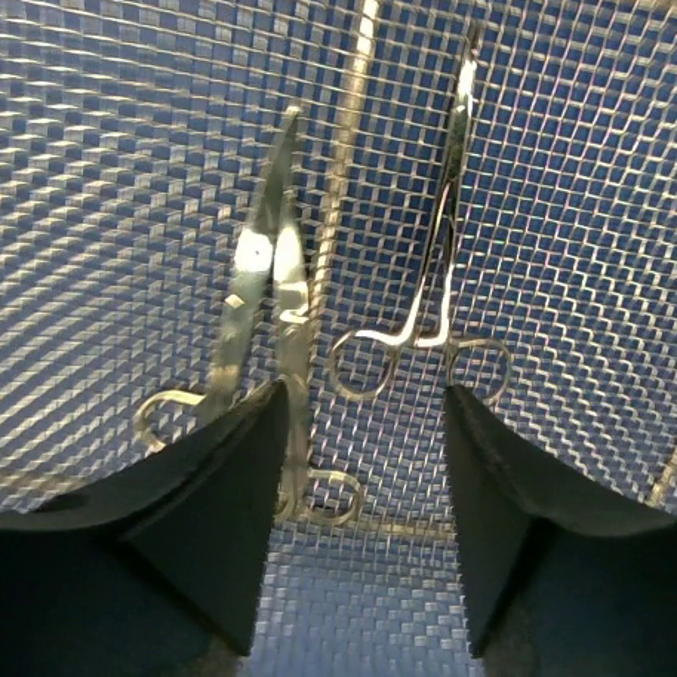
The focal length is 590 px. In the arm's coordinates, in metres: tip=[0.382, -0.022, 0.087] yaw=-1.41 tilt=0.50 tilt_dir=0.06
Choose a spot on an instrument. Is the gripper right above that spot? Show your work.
Instrument: pixel (408, 337)
Where the gripper would land: (365, 314)
Error right in the image ≈ 0.015 m
Error up in the image ≈ -0.008 m
Image right, in the arm's axes = (cos(yaw), sin(yaw)) = (cos(-1.41), sin(-1.41)) = (0.160, -0.987)
Image up, in the arm's axes = (-sin(yaw), cos(yaw)) = (0.987, 0.160)
Move = error right × image right + error up × image up = 0.015 × (0.160, -0.987) + (-0.008) × (0.987, 0.160) = (-0.005, -0.016) m
Target = tip + move = (0.382, -0.022) + (-0.005, -0.016) = (0.377, -0.038) m
Distance to move = √((-0.005)² + (-0.016)²) = 0.017 m
Lined up (within 0.02 m)? 0.017 < 0.02, so yes
